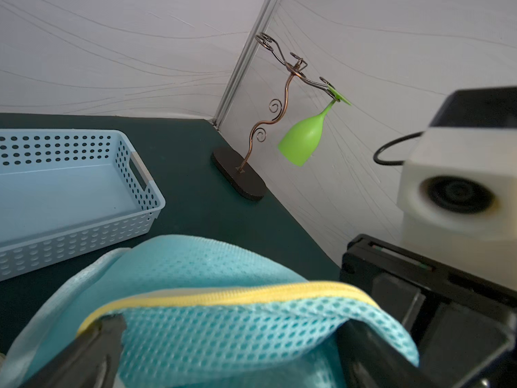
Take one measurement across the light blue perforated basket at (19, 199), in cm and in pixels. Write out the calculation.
Physical size ≈ 22.0 cm
Edge pixels: (34, 129), (34, 269)
Size in the image = 269 − 129 = 140 px
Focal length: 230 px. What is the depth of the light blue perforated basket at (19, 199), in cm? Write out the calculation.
Depth = focal length × physical size / size in the image = 230 × 22.0 / 140 = 36.1 cm
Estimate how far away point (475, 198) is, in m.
0.087
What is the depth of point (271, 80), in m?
0.759
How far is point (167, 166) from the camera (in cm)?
61.5
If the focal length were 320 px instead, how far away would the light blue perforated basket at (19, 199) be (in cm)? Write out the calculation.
Depth = focal length × physical size / size in the image = 320 × 22.0 / 140 = 50.3 cm
